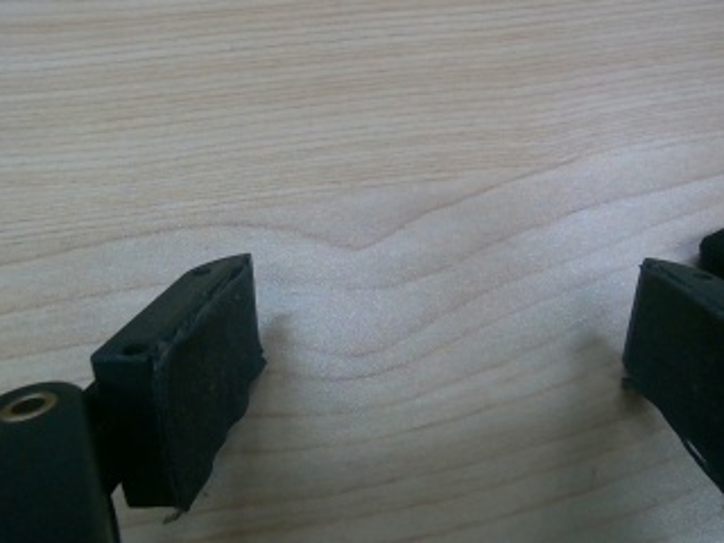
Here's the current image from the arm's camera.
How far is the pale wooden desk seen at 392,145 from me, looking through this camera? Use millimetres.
125 millimetres
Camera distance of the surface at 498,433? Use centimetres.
9.5 centimetres
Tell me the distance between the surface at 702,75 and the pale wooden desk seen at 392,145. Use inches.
3.5 inches
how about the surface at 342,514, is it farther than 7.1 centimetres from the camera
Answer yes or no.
Yes
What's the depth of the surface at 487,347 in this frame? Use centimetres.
10.2 centimetres
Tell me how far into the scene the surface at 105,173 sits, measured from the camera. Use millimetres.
127 millimetres
